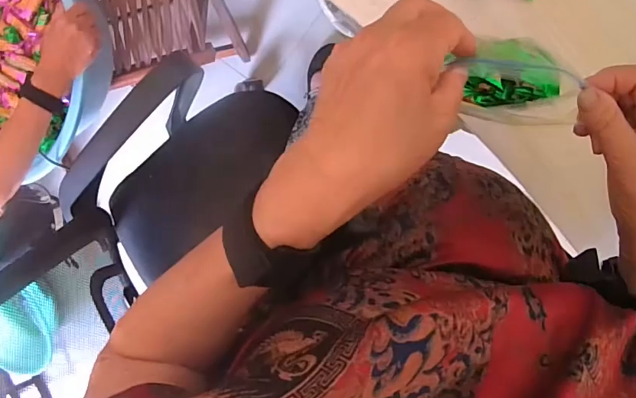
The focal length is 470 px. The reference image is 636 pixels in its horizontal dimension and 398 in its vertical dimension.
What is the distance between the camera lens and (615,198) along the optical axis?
257 millimetres

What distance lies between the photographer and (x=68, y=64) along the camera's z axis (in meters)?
0.596

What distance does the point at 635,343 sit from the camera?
23.9 centimetres

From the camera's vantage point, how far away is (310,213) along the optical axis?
9.36 inches

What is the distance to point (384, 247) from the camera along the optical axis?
319mm

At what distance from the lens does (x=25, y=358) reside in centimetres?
149.0

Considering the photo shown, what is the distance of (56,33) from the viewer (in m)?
0.579

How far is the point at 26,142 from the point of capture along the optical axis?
0.591 metres

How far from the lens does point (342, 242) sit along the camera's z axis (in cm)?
32.4

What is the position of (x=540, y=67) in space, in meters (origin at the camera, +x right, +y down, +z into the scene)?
(0.159, -0.086, 0.293)
